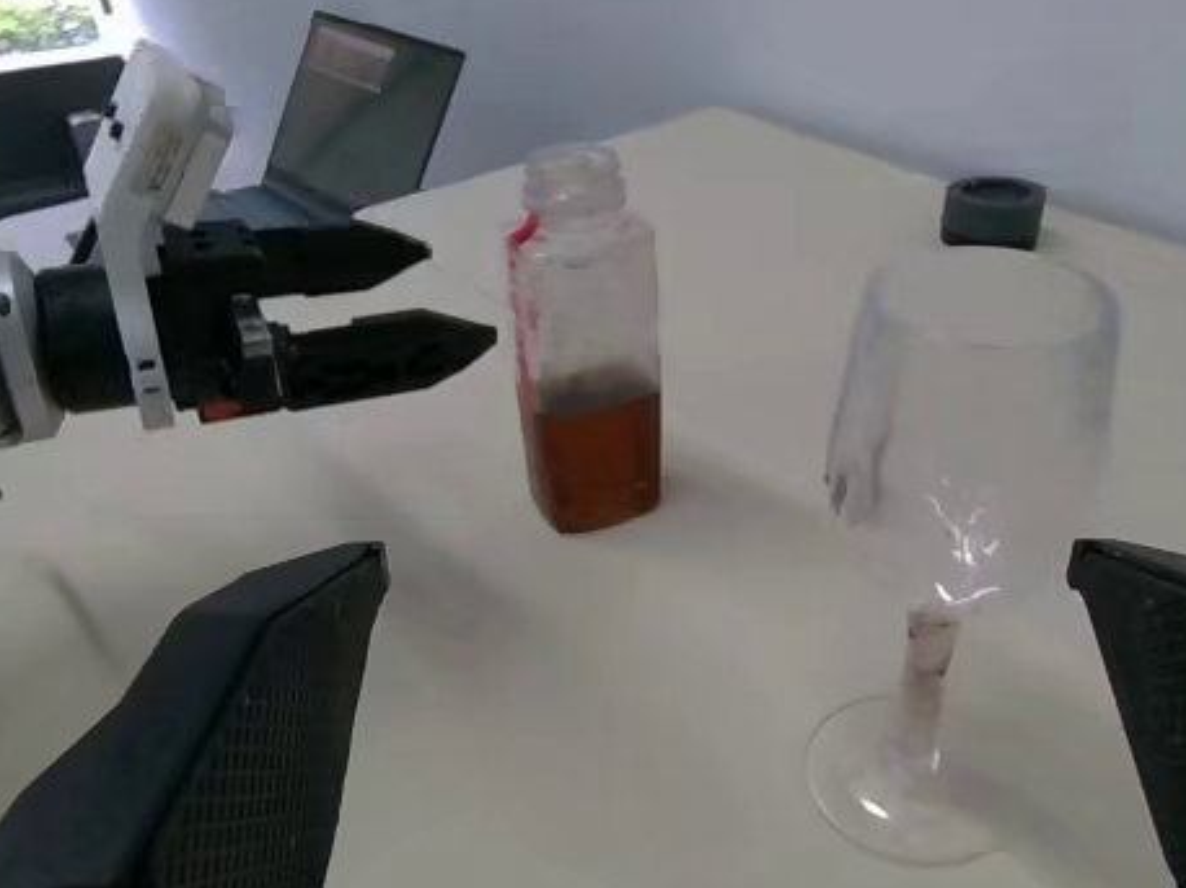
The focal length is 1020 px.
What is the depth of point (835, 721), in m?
0.347
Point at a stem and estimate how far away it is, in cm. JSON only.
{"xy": [930, 648], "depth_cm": 28.6}
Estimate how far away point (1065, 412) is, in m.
0.222
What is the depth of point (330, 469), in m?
0.475
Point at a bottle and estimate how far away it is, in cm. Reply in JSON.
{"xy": [578, 252], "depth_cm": 36.1}
